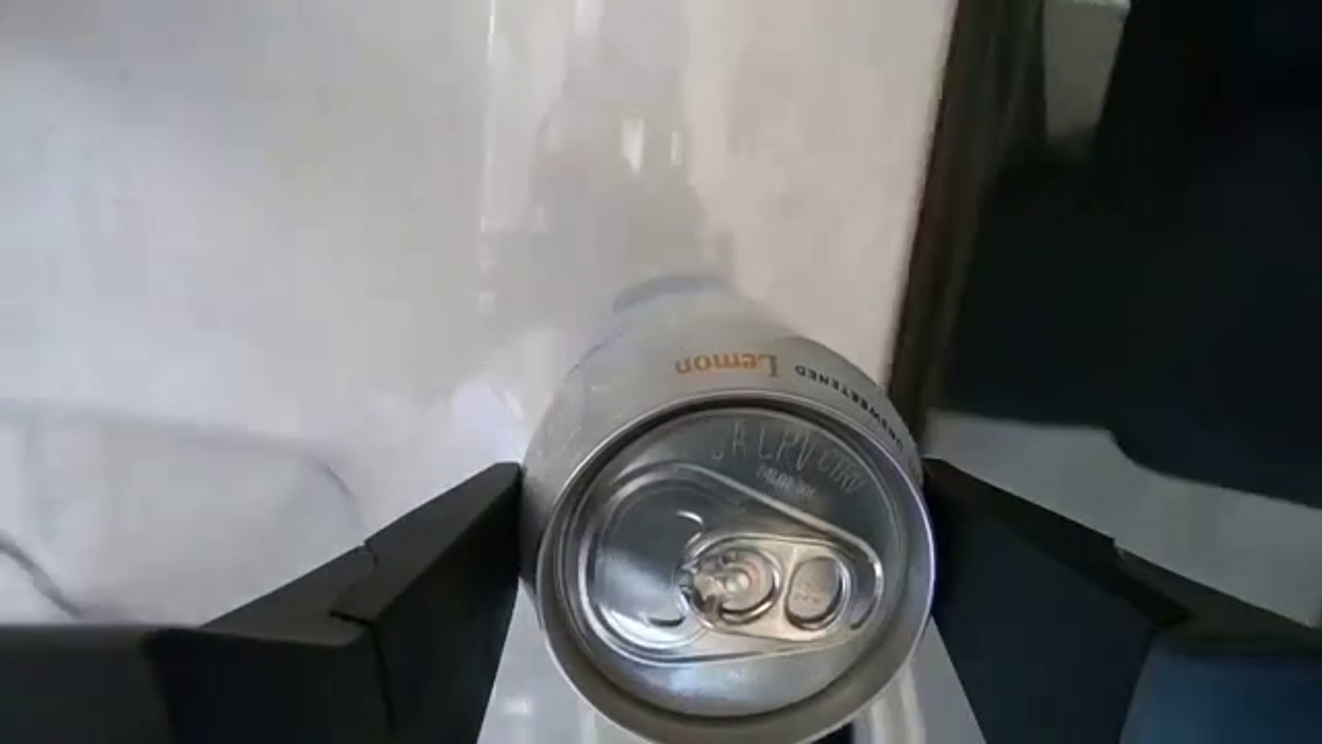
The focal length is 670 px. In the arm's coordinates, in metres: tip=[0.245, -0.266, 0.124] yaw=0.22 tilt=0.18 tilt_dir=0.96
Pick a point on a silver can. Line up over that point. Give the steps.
Silver can: pixel (721, 559)
Going straight down, the gripper lands at: (728, 494)
Offset right in the picture ≈ -0.005 m
Offset up in the picture ≈ 0.000 m
Picture right, in the arm's axes = (cos(yaw), sin(yaw)) = (cos(0.22), sin(0.22)) = (0.976, 0.218)
Picture up, in the arm's axes = (-sin(yaw), cos(yaw)) = (-0.218, 0.976)
Move = offset right × picture right + offset up × picture up = -0.005 × (0.976, 0.218) + 0.000 × (-0.218, 0.976) = (-0.005, -0.001) m
New position = tip + move = (0.245, -0.266) + (-0.005, -0.001) = (0.240, -0.267) m
Distance to move = √((-0.005)² + (-0.001)²) = 0.005 m
Lined up before the move (within 0.02 m)? 0.005 < 0.02, so yes
